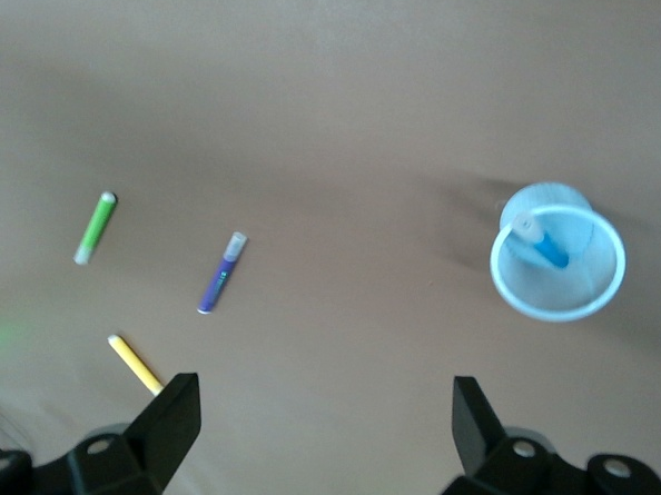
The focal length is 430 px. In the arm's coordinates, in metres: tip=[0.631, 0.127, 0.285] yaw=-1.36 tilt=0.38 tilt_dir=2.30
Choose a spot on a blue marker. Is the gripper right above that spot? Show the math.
Blue marker: pixel (236, 245)
Spot straight below the gripper: (441, 206)
Offset right in the image ~ -0.239 m
Offset up in the image ~ -0.063 m
Image right, in the arm's axes = (cos(yaw), sin(yaw)) = (cos(-1.36), sin(-1.36)) = (0.209, -0.978)
Image up, in the arm's axes = (-sin(yaw), cos(yaw)) = (0.978, 0.209)
Move = offset right * image right + offset up * image up = -0.239 * (0.209, -0.978) + (-0.063) * (0.978, 0.209) = (-0.112, 0.221) m
Target = tip + move = (0.631, 0.127) + (-0.112, 0.221) = (0.519, 0.348) m
Length of the move = sqrt((-0.112)**2 + 0.221**2) = 0.248 m
Lined up (within 0.02 m)? 0.248 >= 0.02, so no
